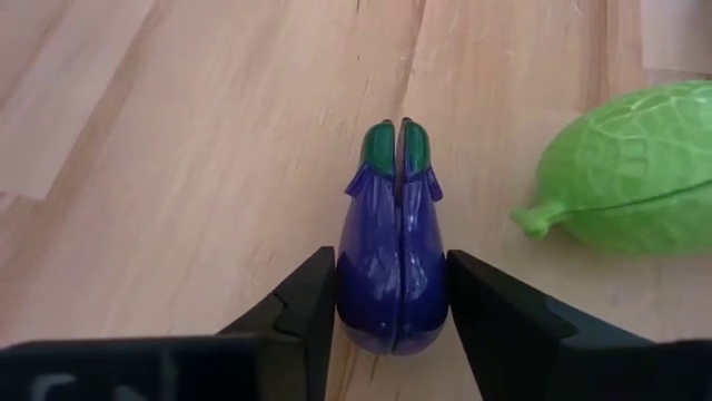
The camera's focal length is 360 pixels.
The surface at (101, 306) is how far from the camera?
5.2 in
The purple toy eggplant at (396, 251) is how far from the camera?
3.9 in
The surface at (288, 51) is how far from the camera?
6.6 in
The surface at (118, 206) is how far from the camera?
5.8 in
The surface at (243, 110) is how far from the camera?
6.2 in
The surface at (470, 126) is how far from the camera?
5.7 in
